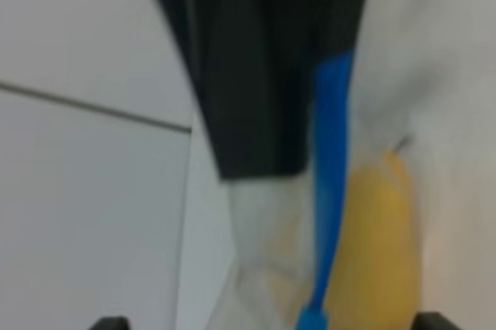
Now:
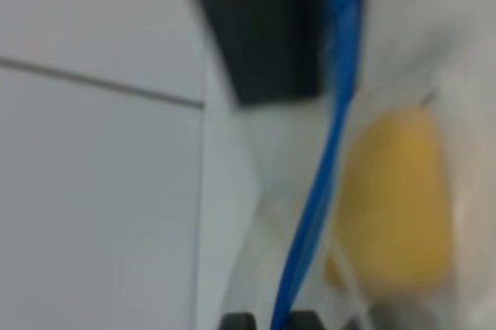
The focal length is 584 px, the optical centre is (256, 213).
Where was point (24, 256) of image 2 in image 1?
[0, 306]
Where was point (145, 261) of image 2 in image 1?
[121, 310]
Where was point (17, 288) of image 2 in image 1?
out of view
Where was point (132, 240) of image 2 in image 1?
[109, 289]
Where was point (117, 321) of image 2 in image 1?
out of view
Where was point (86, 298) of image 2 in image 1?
out of view
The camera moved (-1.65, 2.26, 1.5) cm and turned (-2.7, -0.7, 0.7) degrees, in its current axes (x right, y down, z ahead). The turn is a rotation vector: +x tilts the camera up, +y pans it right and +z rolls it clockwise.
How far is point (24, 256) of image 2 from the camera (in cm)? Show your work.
Same point in image 1: (0, 306)
Lens distortion: small
Without the rotation = (0, 306) rotated by (2.7, 0.7, -0.7) degrees = (11, 281)
Parallax in y = 281 - 256 = 25 px
Pixels from centre = 281 - 213 = 68 px
Depth = (focal length · move down - pixels from centre · move ahead) / parallax = (584 · 2.26 - 68 · 1.5) / 25 = (1319.84 - 102) / 25 = 1217.84 / 25 = 48.7 cm
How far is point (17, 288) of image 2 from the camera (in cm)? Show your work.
Same point in image 1: out of view, so can't triangulate
Estimated depth ≈ 48.0 cm
